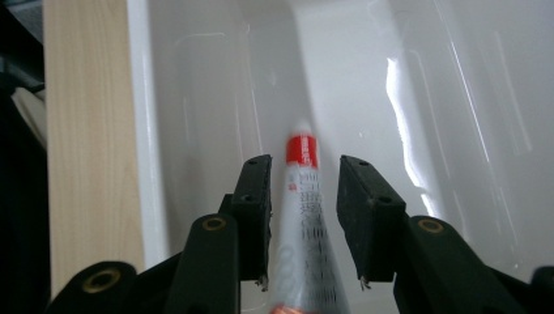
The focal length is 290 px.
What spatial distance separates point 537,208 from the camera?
0.179m

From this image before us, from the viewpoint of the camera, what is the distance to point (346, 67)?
0.705 ft

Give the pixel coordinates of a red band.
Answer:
(302, 152)

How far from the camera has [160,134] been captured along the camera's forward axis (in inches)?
8.96

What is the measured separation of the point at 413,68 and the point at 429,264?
18.9 cm

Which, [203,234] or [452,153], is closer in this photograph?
[203,234]

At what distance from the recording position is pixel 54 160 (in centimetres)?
23.3

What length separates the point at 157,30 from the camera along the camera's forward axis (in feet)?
0.801

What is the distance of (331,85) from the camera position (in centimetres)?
21.4

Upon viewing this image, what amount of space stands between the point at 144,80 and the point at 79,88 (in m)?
0.059

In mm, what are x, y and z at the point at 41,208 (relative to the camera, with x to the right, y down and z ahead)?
(-248, 55, 296)

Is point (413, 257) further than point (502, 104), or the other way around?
point (502, 104)

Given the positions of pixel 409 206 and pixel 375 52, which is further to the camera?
pixel 375 52

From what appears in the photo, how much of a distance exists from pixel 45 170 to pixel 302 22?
31.5 centimetres

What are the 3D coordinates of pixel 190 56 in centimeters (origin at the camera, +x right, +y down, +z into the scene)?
(-7.2, -8.3, 23.6)

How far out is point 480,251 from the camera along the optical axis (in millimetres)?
182

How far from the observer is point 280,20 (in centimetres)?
23.1

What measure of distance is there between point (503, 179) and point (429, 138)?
0.175 ft
